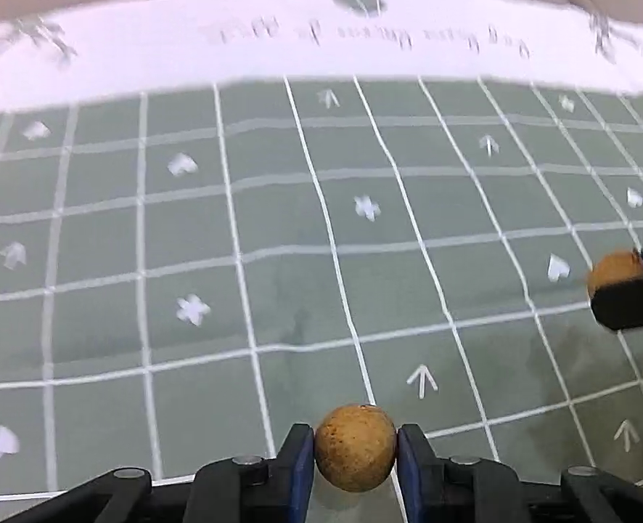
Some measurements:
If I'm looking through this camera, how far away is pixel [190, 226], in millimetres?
Approx. 273 mm
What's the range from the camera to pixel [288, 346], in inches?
Approx. 9.3 in
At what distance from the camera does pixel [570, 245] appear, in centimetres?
Approx. 29.1 cm
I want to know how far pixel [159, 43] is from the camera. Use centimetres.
Approx. 37.4 cm
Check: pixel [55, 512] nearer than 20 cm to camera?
Yes
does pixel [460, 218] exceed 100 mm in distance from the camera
Yes
